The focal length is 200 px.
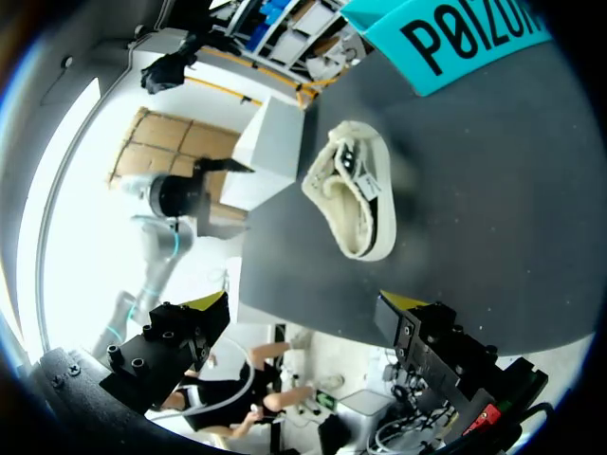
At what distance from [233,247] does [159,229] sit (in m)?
1.305

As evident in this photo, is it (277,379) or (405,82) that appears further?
(277,379)

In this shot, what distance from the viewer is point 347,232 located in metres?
0.292

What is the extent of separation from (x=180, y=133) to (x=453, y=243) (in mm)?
1905

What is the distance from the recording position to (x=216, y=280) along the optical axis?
4.808 ft

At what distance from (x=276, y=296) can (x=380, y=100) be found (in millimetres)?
531

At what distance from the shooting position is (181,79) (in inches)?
39.24

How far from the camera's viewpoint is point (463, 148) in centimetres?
18.9

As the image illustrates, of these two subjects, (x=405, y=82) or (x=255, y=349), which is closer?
(x=405, y=82)

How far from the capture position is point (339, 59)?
1.556 m

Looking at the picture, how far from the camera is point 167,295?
3.991 feet

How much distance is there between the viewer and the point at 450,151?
20.5cm

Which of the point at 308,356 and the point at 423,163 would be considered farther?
the point at 308,356

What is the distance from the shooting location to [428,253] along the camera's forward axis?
21.6 centimetres

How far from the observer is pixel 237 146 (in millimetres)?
846

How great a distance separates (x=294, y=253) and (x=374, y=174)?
277 millimetres

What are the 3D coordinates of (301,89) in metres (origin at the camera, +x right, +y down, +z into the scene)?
(-0.030, -1.498, 1.861)

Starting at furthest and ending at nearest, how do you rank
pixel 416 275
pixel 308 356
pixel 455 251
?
pixel 308 356 > pixel 416 275 > pixel 455 251

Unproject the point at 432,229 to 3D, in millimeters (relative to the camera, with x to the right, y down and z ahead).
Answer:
(162, 6, 218)

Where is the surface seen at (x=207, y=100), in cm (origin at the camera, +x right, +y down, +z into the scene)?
(-97.2, -125.2, 157.4)

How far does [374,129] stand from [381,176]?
13.1 cm

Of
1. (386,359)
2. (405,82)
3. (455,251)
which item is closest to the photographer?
(455,251)

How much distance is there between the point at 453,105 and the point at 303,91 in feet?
7.229
